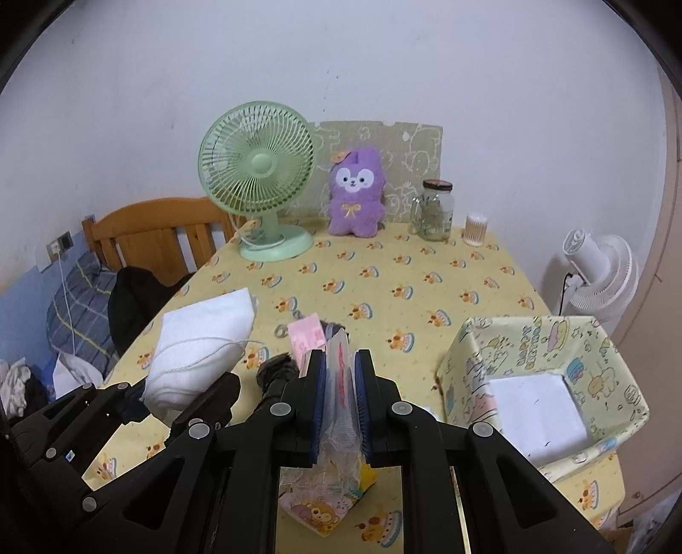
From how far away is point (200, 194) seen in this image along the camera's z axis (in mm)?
703

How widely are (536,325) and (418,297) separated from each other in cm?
21.2

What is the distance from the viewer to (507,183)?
57.0cm

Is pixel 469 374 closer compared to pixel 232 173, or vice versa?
pixel 469 374

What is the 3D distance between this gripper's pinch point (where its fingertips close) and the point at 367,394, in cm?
4.5

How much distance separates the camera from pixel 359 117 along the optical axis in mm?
546

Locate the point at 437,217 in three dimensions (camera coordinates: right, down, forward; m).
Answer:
(0.221, -0.169, 0.549)

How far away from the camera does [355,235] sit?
2.015ft

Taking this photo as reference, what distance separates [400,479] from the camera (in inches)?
7.35

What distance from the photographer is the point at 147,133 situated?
58.3cm

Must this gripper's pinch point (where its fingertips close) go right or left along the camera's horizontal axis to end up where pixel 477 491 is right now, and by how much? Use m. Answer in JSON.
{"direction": "right", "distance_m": 0.035}

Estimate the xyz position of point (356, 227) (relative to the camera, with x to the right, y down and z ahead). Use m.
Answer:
(0.041, -0.150, 0.596)

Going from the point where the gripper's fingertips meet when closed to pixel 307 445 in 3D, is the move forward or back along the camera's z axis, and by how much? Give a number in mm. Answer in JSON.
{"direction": "back", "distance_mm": 62}

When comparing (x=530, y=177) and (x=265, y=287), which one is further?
(x=530, y=177)

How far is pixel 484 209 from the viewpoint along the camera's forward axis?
24.62 inches

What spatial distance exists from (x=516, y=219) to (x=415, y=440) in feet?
2.586

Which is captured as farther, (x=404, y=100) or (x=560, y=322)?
(x=404, y=100)

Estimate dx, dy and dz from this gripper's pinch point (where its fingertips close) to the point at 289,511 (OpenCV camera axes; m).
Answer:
(-0.041, 0.137, 0.022)

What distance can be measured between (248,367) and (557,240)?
91.4 centimetres

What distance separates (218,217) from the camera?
28.11 inches

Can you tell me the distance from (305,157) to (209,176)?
0.573ft

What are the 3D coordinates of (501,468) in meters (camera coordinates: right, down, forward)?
(0.046, 0.050, 0.051)

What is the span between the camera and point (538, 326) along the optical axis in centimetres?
21.6

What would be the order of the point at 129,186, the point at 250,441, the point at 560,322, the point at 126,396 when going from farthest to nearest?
the point at 129,186 → the point at 560,322 → the point at 126,396 → the point at 250,441

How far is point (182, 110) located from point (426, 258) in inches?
31.94

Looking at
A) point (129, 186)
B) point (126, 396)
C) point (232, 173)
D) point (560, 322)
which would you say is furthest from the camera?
point (129, 186)

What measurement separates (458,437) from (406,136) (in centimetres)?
66.7
